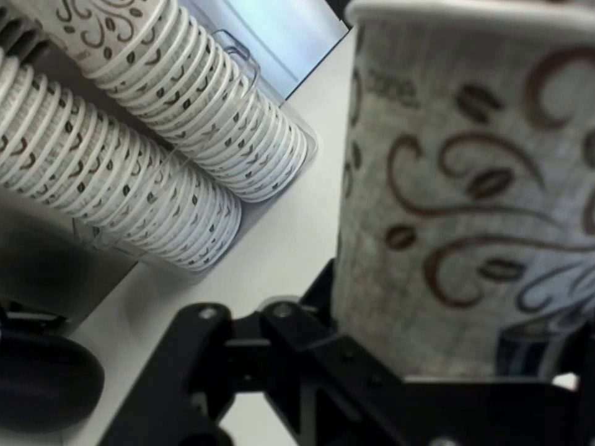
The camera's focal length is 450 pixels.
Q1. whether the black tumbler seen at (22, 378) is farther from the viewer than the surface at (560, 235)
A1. Yes

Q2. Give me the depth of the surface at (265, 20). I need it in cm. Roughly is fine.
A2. 47 centimetres

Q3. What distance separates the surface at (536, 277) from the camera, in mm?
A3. 83 millimetres

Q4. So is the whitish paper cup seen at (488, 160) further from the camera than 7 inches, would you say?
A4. No

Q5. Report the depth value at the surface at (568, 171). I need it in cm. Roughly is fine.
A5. 7 centimetres

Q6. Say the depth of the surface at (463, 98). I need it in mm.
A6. 70 millimetres

